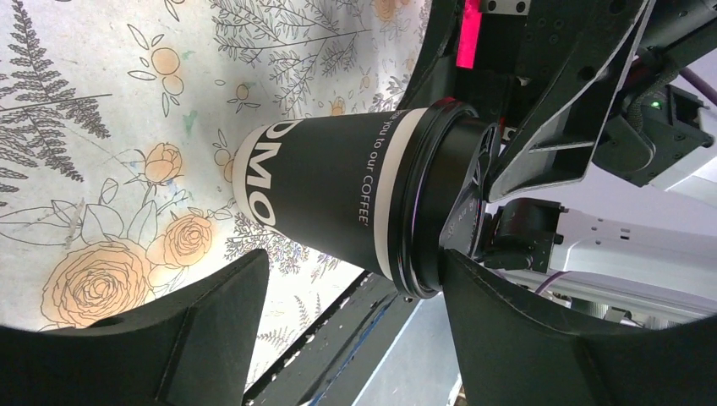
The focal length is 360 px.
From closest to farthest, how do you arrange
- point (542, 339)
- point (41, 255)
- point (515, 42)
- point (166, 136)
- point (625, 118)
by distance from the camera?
point (542, 339)
point (41, 255)
point (166, 136)
point (515, 42)
point (625, 118)

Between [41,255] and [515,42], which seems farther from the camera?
[515,42]

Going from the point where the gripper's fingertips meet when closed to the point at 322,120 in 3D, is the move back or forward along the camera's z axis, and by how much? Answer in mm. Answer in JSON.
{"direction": "forward", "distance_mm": 32}

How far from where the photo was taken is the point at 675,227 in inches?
25.26

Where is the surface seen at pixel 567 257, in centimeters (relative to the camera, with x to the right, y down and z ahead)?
(23.6, 5.8, 41.0)

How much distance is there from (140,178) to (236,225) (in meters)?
0.06

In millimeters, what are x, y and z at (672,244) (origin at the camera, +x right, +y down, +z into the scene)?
(327, 39, 376)

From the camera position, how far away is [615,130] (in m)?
0.27

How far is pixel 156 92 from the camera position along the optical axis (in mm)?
154

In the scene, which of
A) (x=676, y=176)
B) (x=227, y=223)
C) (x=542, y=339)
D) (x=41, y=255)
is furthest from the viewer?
(x=676, y=176)

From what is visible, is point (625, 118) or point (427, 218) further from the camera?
point (625, 118)

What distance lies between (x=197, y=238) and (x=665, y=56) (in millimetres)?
319

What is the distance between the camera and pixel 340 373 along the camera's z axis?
12.94 inches

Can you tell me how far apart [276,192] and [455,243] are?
85 millimetres

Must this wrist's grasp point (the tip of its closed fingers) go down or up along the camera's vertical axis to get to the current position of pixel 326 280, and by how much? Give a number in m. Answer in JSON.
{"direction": "down", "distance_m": 0.041}

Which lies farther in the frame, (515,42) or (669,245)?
(669,245)

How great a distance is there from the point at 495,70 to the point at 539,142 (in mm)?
72

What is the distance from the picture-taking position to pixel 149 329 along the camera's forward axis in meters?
0.07

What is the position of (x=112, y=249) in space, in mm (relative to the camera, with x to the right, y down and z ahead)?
(-102, 18, 149)

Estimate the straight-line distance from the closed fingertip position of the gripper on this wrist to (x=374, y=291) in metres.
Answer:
0.23

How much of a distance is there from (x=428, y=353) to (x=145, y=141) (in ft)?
1.74

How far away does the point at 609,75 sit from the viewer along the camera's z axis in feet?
0.62

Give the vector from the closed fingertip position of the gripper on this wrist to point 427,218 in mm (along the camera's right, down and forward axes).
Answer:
(27, -14, -17)

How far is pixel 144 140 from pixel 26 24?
0.05 meters

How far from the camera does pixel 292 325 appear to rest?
26.4 centimetres

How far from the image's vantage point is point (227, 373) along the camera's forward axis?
10.4 cm

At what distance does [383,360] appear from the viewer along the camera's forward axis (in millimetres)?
413
